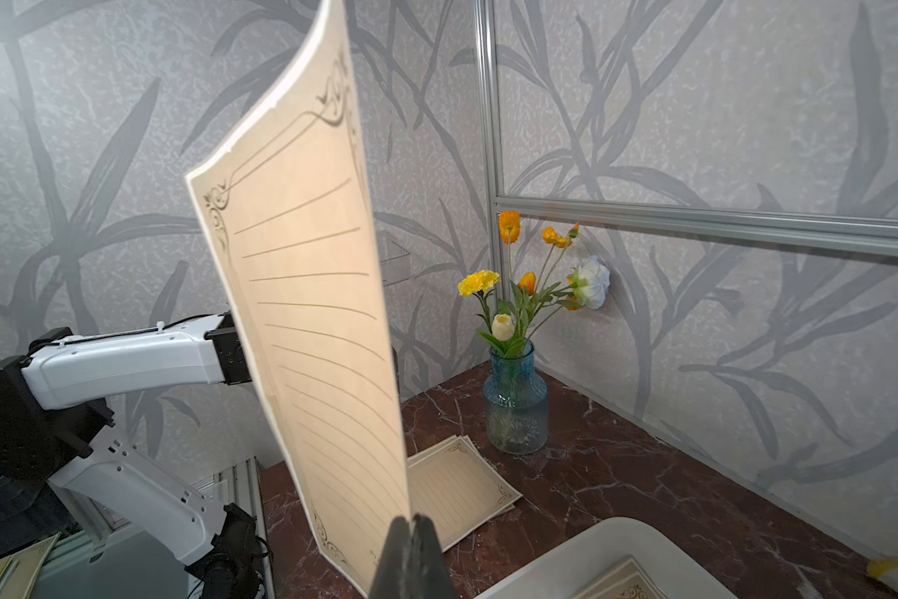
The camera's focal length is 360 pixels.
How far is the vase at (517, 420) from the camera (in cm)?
70.1
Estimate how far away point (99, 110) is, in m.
0.561
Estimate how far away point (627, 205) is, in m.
0.619
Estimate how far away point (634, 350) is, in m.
0.723
